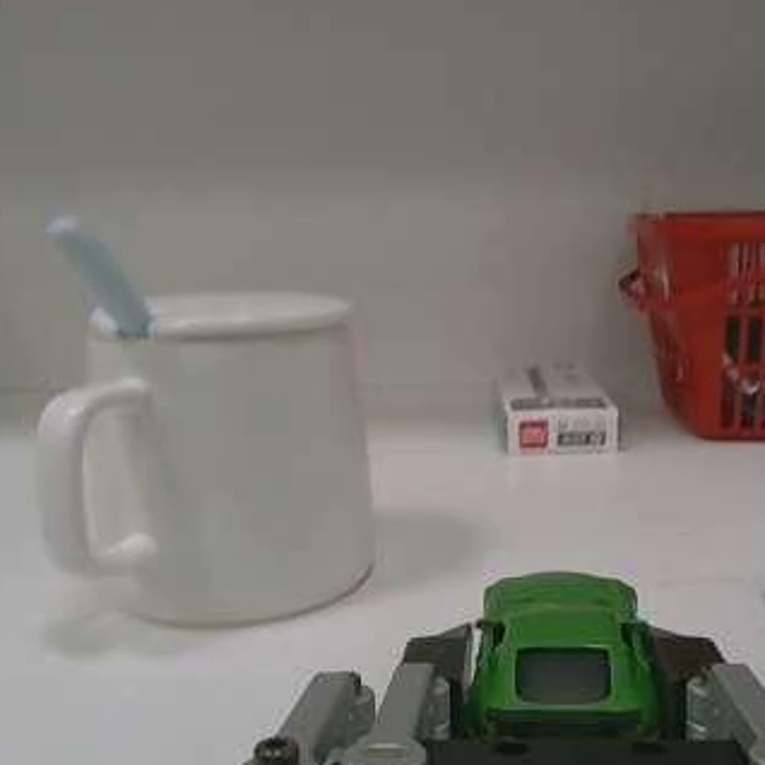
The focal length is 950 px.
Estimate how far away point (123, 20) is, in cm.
59.9
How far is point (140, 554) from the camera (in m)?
0.28
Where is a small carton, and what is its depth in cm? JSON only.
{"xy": [556, 410], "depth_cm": 48.3}
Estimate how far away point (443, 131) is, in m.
0.61
